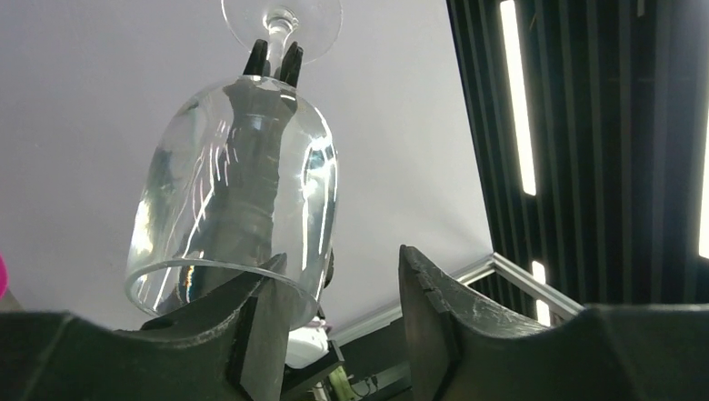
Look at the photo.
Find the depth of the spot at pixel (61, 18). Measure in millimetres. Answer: About 597 mm.
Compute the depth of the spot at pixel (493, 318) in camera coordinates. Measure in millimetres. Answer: It's about 74 mm away.
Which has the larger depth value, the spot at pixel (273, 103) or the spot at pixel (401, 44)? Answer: The spot at pixel (401, 44), by depth.
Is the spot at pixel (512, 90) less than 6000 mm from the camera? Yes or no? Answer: Yes.
